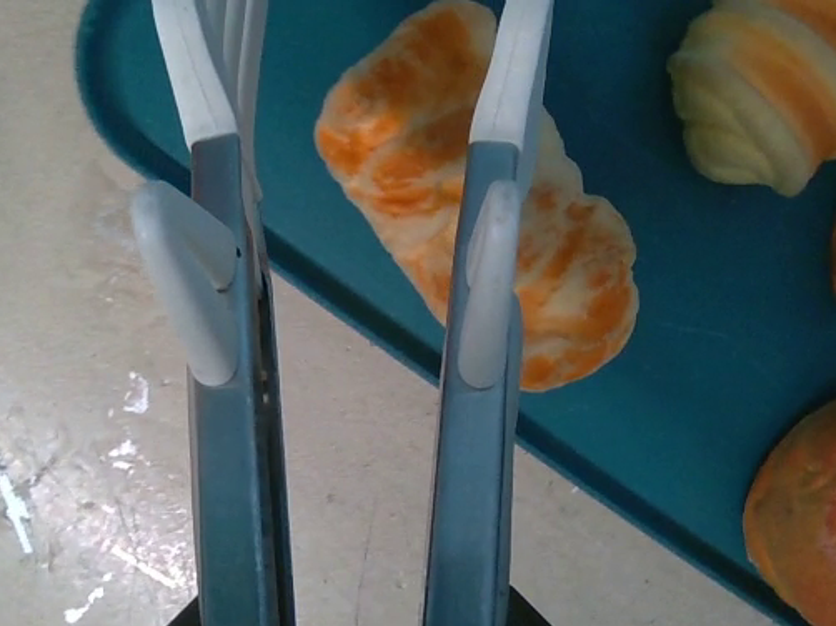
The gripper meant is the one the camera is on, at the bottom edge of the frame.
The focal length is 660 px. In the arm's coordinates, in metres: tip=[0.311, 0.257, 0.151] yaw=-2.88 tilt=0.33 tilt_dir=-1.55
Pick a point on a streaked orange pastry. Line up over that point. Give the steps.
Streaked orange pastry: pixel (390, 134)
Spot straight below the gripper: (325, 424)
Offset right in the image ≈ 0.017 m
Offset up in the image ≈ 0.088 m
Image right, in the arm's axes = (cos(yaw), sin(yaw)) = (cos(-2.88), sin(-2.88)) = (-0.966, -0.259)
Image up, in the arm's axes = (-sin(yaw), cos(yaw)) = (0.259, -0.966)
Move = offset right × image right + offset up × image up = 0.017 × (-0.966, -0.259) + 0.088 × (0.259, -0.966) = (0.006, -0.089) m
New position = tip + move = (0.311, 0.257) + (0.006, -0.089) = (0.317, 0.168) m
Length of the move = √(0.006² + (-0.089)²) = 0.089 m
Lined up already (within 0.02 m)? 0.089 ≥ 0.02, so no
